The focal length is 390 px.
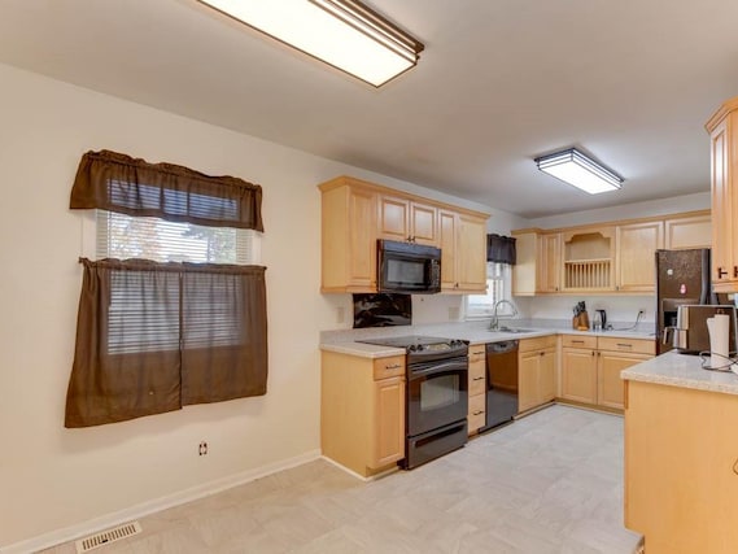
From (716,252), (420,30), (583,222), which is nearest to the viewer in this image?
(420,30)

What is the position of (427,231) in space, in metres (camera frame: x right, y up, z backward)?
(0.55, 0.43, -3.67)

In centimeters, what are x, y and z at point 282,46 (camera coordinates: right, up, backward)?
(-41, 108, -180)

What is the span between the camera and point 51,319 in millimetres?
2137

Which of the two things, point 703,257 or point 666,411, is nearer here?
point 666,411

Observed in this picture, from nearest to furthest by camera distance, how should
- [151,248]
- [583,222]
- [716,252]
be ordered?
[716,252], [151,248], [583,222]

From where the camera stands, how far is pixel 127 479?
7.67 ft

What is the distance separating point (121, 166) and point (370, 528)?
260 centimetres

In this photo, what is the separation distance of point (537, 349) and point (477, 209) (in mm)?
1887

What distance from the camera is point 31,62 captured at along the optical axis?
2015mm

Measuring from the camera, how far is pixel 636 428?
2.07 meters

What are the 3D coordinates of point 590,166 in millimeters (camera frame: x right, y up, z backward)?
(1913, 952, -3355)

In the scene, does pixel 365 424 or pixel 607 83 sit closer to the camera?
pixel 607 83

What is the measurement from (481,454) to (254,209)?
2735 mm

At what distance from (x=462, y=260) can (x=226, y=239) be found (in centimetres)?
238

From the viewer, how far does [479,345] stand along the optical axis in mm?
3740

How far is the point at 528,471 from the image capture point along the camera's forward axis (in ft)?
9.74

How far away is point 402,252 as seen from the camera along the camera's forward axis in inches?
132

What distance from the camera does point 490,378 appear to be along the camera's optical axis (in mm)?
3823

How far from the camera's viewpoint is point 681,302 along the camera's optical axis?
3805 millimetres

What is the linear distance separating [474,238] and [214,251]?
8.85 feet

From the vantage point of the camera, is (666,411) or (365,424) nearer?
(666,411)

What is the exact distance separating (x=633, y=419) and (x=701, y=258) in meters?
2.59
